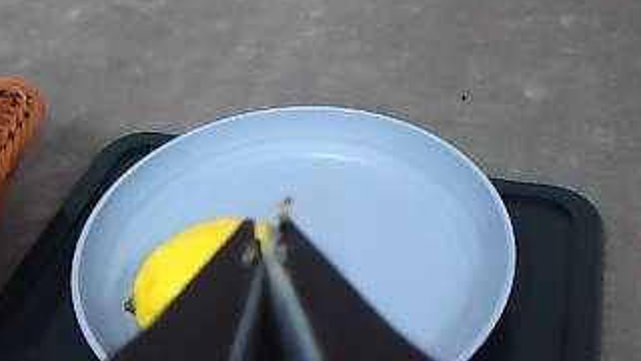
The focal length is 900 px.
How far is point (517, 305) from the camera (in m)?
0.403
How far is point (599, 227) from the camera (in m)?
0.433
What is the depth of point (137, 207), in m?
0.454
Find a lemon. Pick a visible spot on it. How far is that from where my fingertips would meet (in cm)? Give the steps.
Where the fingertips would meet: at (271, 286), depth ~ 12.3 cm
Lemon: at (177, 261), depth ~ 37.0 cm
Ahead = object depth - fingertip depth = 37.0 - 12.3 = 24.7 cm
Right of the fingertips ~ -3.7 cm
Down from the fingertips ~ 4.9 cm
Distance = sqrt(ahead**2 + right**2 + down**2) = sqrt(24.7**2 + (-3.7)**2 + 4.9**2) = 25.5 cm
